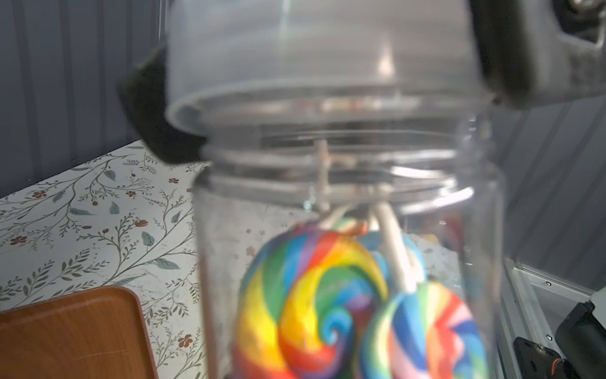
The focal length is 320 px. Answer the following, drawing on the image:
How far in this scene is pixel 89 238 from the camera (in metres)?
0.473

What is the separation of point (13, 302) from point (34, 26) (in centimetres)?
32.3

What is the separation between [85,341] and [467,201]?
1.345 ft

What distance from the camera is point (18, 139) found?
1.657 ft

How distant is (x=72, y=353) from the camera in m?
0.351

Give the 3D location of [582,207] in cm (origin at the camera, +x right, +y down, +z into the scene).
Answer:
(52.6, 3.4, 54.2)

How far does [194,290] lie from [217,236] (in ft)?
1.314

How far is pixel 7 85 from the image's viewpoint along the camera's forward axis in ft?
1.528

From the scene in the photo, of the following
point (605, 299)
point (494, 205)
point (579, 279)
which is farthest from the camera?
point (579, 279)

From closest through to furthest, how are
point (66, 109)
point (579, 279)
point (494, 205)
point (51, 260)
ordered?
1. point (494, 205)
2. point (51, 260)
3. point (66, 109)
4. point (579, 279)

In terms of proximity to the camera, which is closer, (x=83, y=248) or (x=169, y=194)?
(x=83, y=248)

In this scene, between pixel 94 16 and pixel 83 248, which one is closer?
pixel 83 248

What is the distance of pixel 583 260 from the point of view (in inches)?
22.91

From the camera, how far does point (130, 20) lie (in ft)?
1.928

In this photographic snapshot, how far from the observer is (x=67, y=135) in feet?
1.865

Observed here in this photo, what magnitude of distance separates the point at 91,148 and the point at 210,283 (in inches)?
25.55

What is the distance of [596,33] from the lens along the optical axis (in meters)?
0.052

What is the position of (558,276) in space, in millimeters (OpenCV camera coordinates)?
(530, 170, 612)

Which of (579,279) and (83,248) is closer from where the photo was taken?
(83,248)

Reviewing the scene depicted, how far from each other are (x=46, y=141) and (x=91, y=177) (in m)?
0.075

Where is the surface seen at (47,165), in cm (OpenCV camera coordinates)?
(-38.7, -3.7, 55.7)

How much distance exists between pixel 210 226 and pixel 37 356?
377mm

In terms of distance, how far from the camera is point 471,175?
0.062 meters
